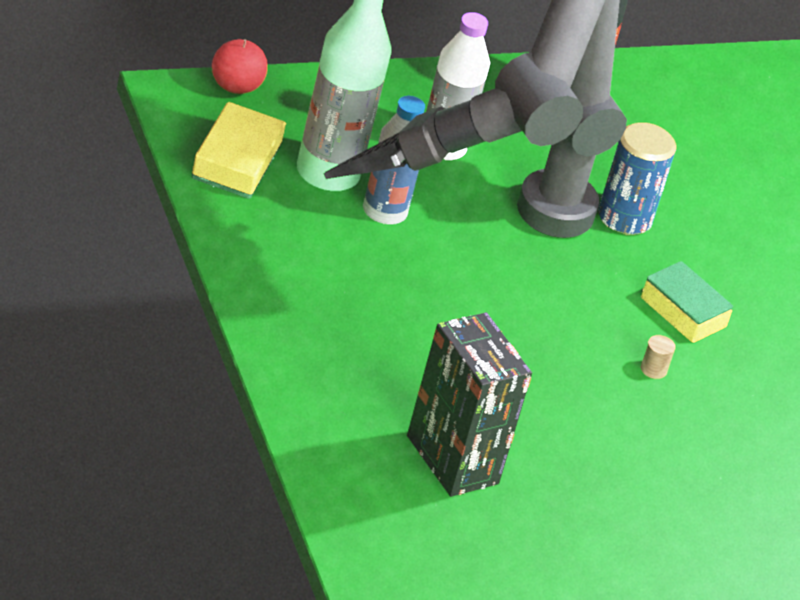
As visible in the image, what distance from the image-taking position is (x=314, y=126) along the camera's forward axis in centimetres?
416.0

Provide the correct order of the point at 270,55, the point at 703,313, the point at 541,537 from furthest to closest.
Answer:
the point at 270,55 → the point at 703,313 → the point at 541,537

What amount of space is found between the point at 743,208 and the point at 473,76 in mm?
377

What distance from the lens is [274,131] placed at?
420.6cm

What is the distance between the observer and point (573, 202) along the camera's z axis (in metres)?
4.208

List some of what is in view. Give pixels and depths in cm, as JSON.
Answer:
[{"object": "box", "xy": [468, 403], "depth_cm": 378.7}, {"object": "sponge", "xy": [238, 150], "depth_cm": 416.8}]

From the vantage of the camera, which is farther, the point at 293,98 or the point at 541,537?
the point at 293,98

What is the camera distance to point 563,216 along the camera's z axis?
4.196 m

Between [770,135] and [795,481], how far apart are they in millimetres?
608

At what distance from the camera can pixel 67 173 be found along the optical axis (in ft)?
17.845

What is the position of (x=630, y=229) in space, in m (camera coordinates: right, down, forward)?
(0.269, -0.082, 4.238)

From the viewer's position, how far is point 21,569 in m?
4.821

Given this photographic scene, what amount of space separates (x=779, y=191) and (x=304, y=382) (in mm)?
730

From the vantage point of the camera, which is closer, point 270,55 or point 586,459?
point 586,459

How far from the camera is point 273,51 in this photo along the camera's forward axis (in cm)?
575.7

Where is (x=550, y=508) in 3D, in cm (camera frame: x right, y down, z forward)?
(16.1, 22.3, 388.0)

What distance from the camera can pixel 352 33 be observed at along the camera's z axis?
160.33 inches

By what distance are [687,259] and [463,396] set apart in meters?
0.538
